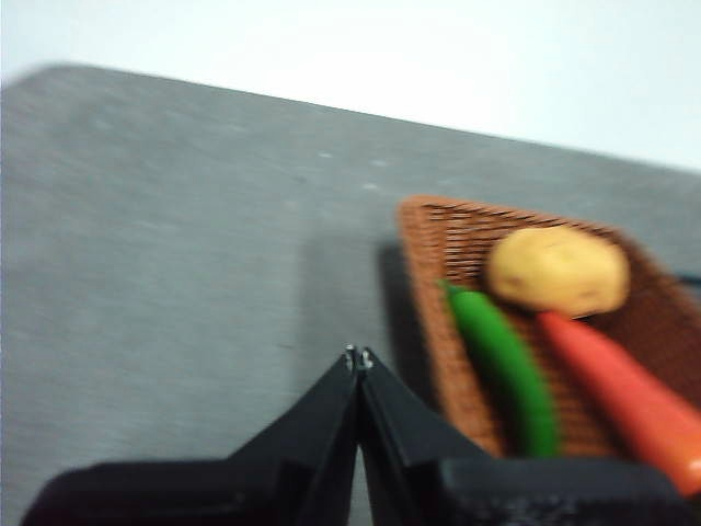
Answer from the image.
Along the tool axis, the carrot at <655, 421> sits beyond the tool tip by 9.3 cm.
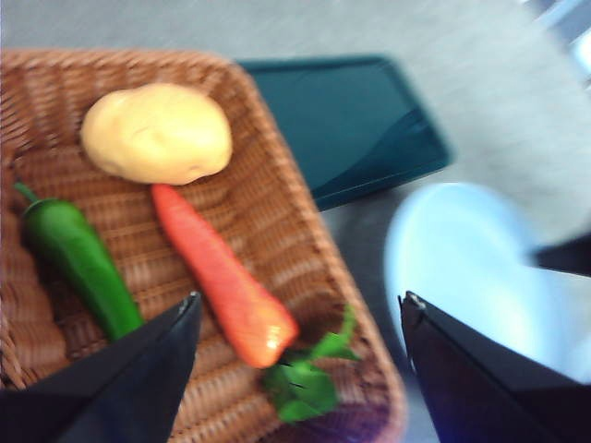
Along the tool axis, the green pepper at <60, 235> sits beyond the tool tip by 10.1 cm.
